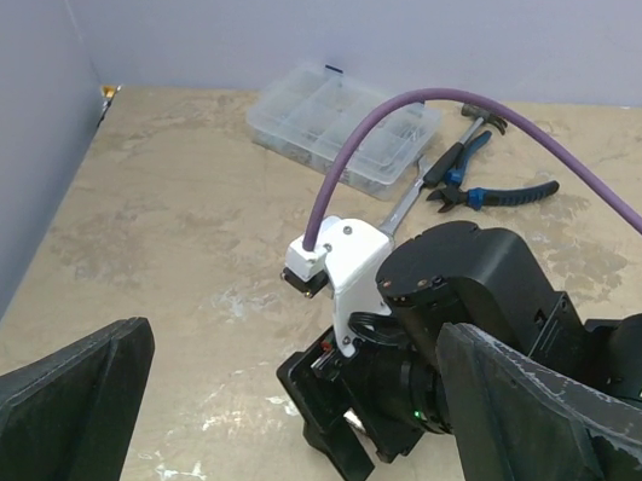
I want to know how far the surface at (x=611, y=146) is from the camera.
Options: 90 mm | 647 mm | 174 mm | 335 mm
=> 647 mm
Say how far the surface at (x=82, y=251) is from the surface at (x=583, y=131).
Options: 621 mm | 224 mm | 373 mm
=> 621 mm
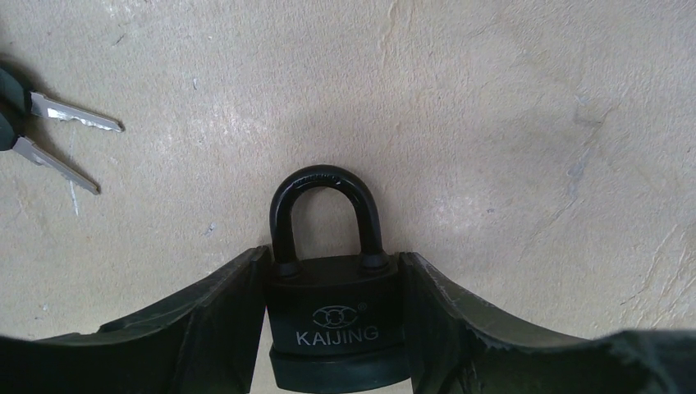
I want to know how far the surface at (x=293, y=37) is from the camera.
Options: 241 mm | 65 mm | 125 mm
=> 125 mm
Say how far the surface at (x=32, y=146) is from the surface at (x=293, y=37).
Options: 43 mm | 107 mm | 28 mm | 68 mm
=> 107 mm
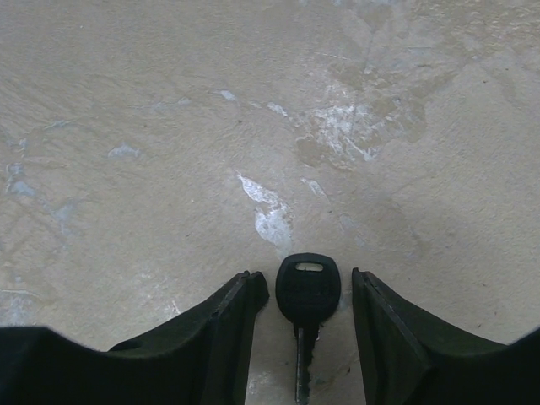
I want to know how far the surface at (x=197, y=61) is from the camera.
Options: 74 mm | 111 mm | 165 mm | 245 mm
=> 165 mm
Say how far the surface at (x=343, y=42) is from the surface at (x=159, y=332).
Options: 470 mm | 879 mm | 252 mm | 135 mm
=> 135 mm
